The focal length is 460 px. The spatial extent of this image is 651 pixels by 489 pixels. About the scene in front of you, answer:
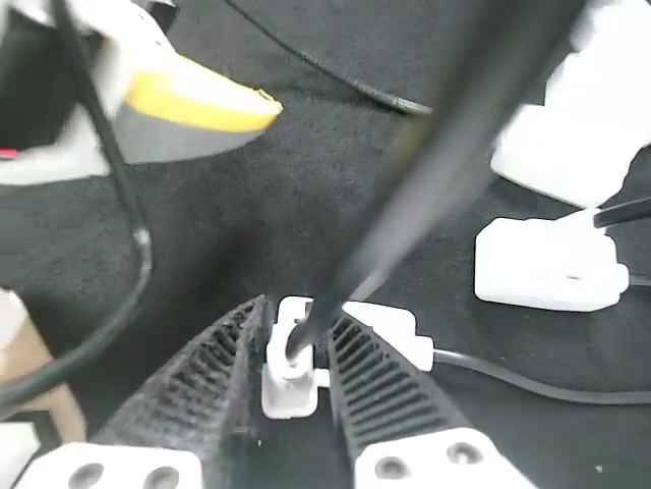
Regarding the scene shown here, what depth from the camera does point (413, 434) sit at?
8.1cm

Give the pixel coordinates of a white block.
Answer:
(382, 324)

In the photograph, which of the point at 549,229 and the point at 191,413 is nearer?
the point at 191,413

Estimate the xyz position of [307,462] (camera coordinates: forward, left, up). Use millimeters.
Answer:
(166, 4, -80)

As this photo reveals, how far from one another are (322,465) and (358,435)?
0.095m

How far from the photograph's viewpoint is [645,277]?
0.189m

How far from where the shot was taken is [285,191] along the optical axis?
0.638ft

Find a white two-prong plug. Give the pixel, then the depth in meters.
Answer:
(287,381), 0.119 meters

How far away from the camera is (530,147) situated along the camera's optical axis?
18.7cm

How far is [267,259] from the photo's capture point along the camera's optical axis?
0.186m

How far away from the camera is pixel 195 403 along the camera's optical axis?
8.8 centimetres

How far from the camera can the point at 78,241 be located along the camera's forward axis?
0.609 feet

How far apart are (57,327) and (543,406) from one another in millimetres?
186

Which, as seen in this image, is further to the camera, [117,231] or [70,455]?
[117,231]

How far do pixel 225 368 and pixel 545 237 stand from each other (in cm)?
12.4

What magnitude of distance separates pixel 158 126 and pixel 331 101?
0.115 metres

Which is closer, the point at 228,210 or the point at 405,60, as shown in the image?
the point at 228,210

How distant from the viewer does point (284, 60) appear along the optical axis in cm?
21.2

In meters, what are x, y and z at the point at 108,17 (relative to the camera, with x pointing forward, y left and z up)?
(0.086, 0.039, 0.041)
